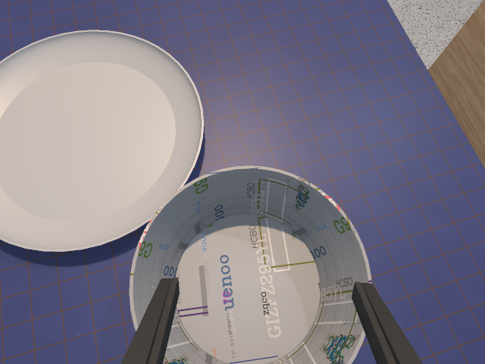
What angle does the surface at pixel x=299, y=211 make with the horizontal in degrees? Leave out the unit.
74
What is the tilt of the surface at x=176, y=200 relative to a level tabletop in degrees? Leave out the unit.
75
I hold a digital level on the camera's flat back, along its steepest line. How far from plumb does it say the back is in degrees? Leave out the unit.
69
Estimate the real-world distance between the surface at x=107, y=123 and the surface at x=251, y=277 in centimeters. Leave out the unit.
15.4
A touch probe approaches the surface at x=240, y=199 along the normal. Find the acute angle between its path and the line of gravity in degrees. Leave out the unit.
74
